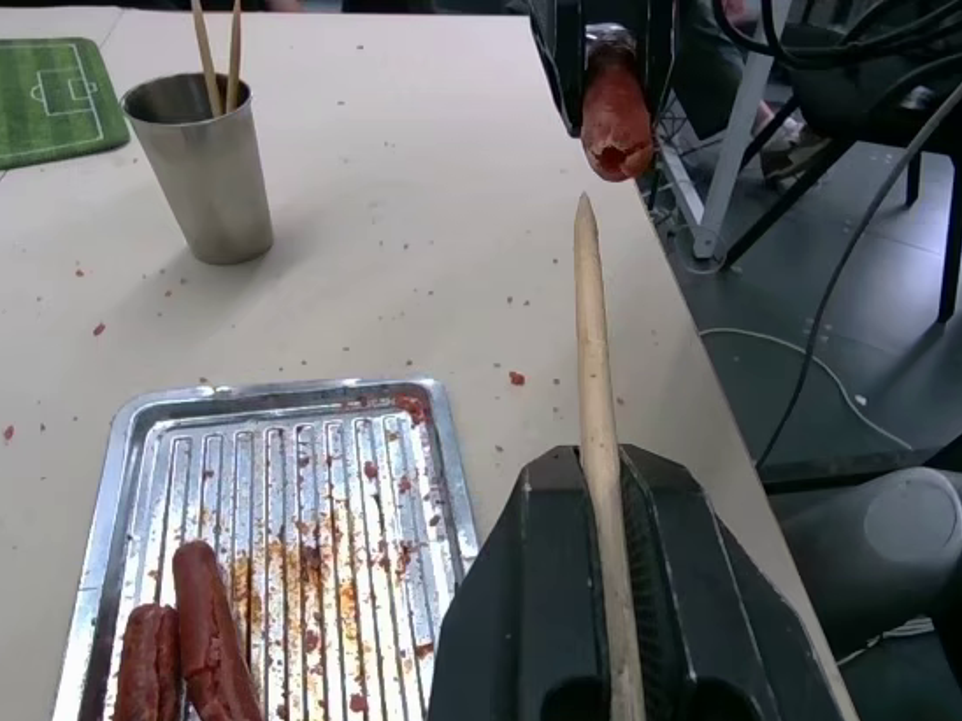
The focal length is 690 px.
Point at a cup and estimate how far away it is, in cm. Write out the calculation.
Position in the image: (201, 167)
Opposite edges: (161, 187), (257, 143)
Span in pixels = sqrt((257 - 161)^2 + (187 - 143)^2) = 106 px
Real span: about 5.5 cm
Distance from the camera = focal length * real span / span in pixels = 690 * 5.5 / 106 = 35.8 cm
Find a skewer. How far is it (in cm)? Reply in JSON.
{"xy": [594, 351], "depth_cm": 11.1}
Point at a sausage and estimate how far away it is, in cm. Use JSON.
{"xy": [615, 123], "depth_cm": 14.7}
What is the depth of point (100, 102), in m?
0.51
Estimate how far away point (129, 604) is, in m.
0.24
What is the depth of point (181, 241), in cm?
40.3
